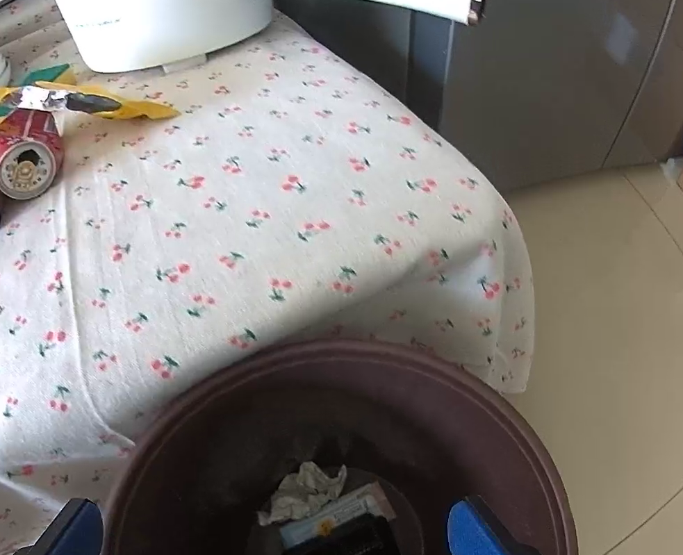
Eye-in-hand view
The distance between the lens and point (559,541) is 17.1 centimetres.
The estimated depth of point (126,267) from the camera is 21.8 centimetres.
The segment joining point (45,280) and point (489,223) has a length of 26.7 centimetres.
Along the camera's viewing axis, point (503,401) is 20.8 centimetres out.
The distance from the camera to point (489,223) is 24.6 centimetres.
Point (263,223) sits 23.5 centimetres from the camera.
By my estimate, point (45,280) is 21.5 centimetres from the camera.
From the lens, point (146,323) is about 19.5 centimetres away.
